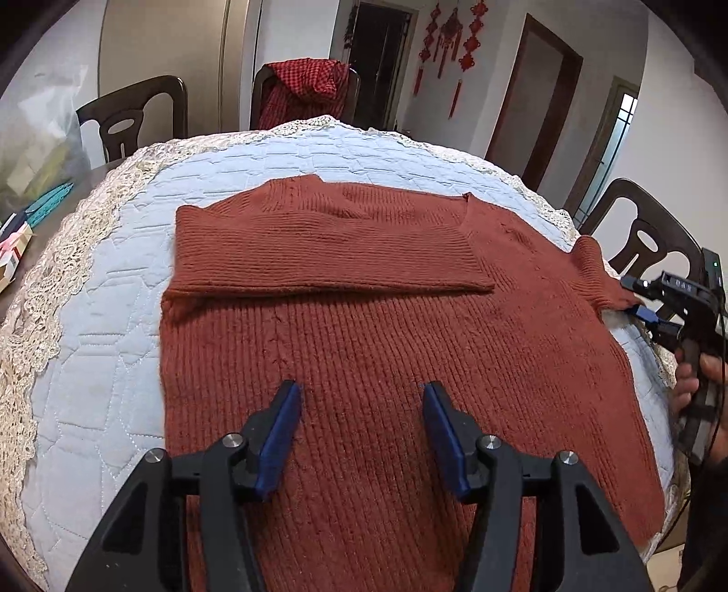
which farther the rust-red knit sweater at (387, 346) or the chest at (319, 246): The chest.
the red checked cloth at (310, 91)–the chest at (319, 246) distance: 872 mm.
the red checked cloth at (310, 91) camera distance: 708 mm.
